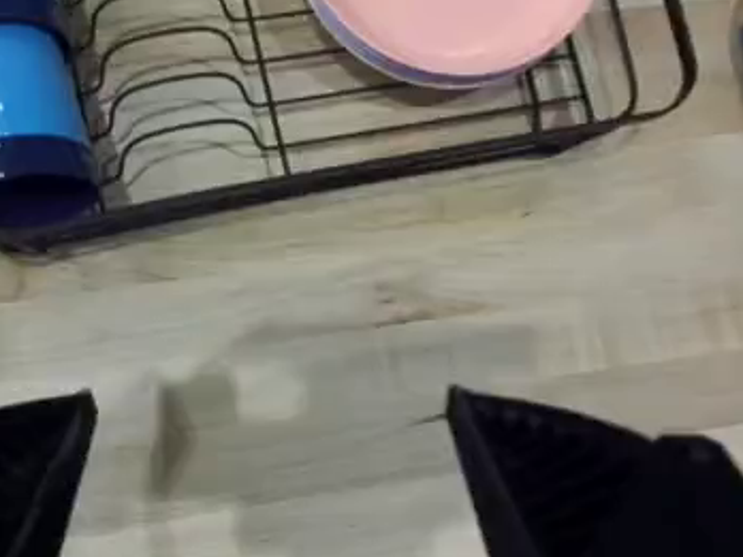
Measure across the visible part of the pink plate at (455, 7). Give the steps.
True span ≈ 13.7 cm
Edges: (325, 25), (575, 25)
Apparent span = 575 - 325 = 250 px
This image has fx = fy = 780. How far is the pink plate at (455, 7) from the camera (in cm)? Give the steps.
Depth = focal length × true span / apparent span = 780 × 13.7 / 250 = 42.7 cm
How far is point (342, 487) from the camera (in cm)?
45.3
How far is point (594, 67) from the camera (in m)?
0.492
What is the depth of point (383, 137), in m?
0.478
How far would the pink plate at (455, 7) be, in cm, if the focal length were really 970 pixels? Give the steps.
Depth = focal length × true span / apparent span = 970 × 13.7 / 250 = 53.2 cm
